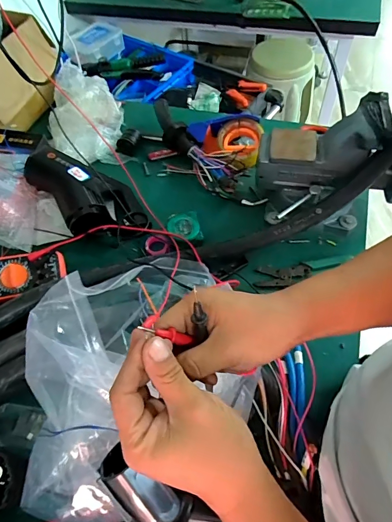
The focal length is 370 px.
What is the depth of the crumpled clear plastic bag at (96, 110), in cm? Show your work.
Edges: (81, 70), (81, 162)
Physical size ~ 21.2 cm
Size in the image = 162 - 70 = 92 px
Depth = focal length * physical size / size in the image = 370 * 21.2 / 92 = 85.3 cm
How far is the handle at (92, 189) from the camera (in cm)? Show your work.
Edges: (25, 161), (150, 227)
Physical size ~ 26.8 cm
Size in the image = sqrt((150 - 25)**2 + (227 - 161)**2) = 141 px
Depth = focal length * physical size / size in the image = 370 * 26.8 / 141 = 70.3 cm
